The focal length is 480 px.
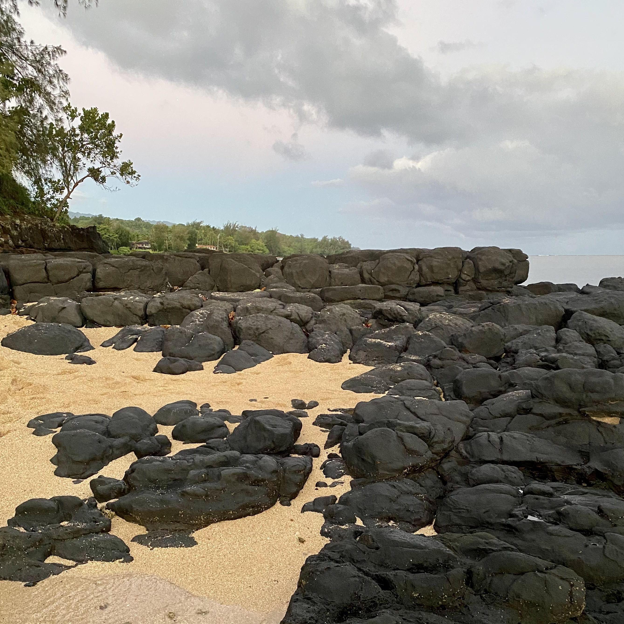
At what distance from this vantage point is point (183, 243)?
103ft

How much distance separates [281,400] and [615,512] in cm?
363

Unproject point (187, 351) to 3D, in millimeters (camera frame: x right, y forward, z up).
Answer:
(-1977, 7697, -624)

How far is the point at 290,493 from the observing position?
395cm

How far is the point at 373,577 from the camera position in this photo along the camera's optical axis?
278 centimetres

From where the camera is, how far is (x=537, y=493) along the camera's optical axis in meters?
3.83

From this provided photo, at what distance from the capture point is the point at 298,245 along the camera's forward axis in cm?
4117

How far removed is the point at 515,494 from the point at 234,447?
2426 mm

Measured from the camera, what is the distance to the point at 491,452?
446 centimetres

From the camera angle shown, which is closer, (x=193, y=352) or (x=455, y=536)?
(x=455, y=536)

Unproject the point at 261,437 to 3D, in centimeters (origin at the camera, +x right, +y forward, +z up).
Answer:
(-47, 445, -115)

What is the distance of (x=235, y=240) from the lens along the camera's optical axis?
33.9 meters

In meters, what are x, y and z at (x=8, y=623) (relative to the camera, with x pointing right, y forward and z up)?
(-1.63, 2.62, -1.67)

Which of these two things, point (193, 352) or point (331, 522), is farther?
point (193, 352)

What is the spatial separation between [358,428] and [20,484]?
9.71ft

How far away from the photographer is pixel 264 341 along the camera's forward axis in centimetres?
843

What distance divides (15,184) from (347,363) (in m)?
15.0

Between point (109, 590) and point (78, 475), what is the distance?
4.81 ft

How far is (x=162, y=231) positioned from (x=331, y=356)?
27564 millimetres

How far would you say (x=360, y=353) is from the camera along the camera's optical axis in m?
8.09

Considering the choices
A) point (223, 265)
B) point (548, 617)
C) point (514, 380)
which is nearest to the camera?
point (548, 617)

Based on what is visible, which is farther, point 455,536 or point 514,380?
point 514,380

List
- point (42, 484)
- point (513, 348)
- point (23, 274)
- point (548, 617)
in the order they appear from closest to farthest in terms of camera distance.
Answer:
point (548, 617) < point (42, 484) < point (513, 348) < point (23, 274)
